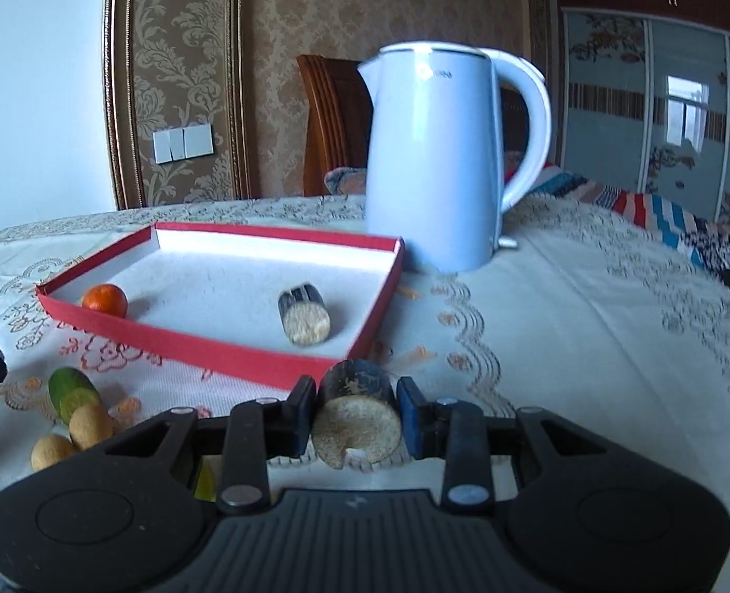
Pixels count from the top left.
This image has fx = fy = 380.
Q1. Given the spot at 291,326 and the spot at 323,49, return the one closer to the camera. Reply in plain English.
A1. The spot at 291,326 is nearer the lens.

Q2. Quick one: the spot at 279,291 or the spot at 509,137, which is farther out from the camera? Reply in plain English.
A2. The spot at 509,137 is farther.

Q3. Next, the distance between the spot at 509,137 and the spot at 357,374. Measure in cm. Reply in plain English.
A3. ~224.1 cm

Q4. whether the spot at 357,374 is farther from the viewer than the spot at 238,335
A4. no

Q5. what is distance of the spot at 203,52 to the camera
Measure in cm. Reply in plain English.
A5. Maybe 85.8 cm.

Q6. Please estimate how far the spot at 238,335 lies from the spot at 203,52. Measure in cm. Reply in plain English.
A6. I get 98.4 cm.

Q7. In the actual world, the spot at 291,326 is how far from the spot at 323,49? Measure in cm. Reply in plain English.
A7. Approximately 127.6 cm.

